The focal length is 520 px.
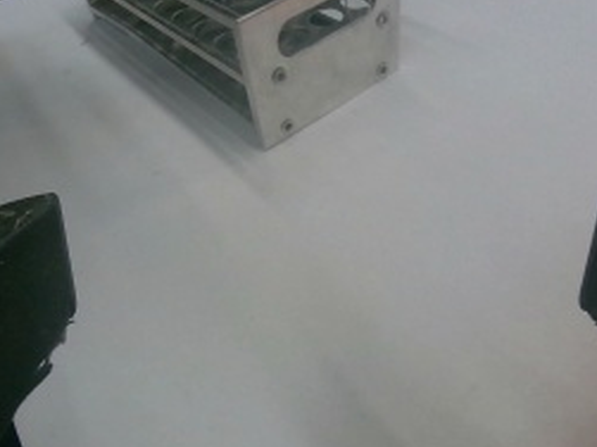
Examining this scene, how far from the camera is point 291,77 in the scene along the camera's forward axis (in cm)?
25.7

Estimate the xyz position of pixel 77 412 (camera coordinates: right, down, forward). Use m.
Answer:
(-0.082, 0.070, 0.191)

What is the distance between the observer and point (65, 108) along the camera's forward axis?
33.2 centimetres

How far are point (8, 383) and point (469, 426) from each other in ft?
0.476

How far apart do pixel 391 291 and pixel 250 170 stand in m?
0.102

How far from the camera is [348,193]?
0.807 ft

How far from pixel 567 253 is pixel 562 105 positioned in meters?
0.098

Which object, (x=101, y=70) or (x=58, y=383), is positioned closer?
(x=58, y=383)

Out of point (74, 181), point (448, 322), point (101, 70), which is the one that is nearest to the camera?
point (448, 322)

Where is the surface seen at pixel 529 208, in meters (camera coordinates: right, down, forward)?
(0.100, -0.007, 0.226)

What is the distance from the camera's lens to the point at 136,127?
0.306 meters

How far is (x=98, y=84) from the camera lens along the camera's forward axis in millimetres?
345

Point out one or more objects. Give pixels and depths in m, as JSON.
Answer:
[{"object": "metal rack", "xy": [310, 36], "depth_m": 0.255}]

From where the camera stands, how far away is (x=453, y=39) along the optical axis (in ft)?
1.053

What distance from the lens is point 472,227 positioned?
22.3cm

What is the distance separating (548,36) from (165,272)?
0.261 m

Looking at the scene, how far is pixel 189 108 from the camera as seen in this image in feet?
1.023

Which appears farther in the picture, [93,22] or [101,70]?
[93,22]
